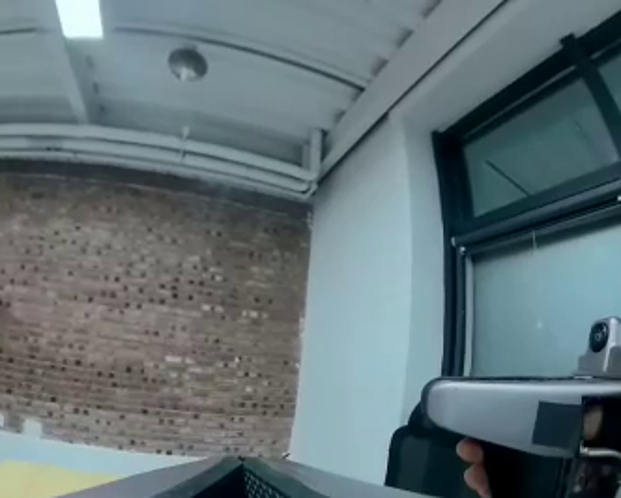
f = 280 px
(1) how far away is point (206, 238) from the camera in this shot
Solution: Approximately 2.06 meters.
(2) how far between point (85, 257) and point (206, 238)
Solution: Approximately 0.91 meters.
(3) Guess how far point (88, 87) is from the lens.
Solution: Approximately 1.47 meters.
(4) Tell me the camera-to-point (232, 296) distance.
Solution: Approximately 2.02 meters.
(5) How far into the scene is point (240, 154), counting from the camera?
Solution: Approximately 1.89 meters.
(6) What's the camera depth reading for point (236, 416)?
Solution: Approximately 1.76 meters.
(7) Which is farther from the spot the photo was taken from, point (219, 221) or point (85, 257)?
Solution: Point (219, 221).
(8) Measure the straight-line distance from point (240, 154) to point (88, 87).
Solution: Approximately 1.14 meters.
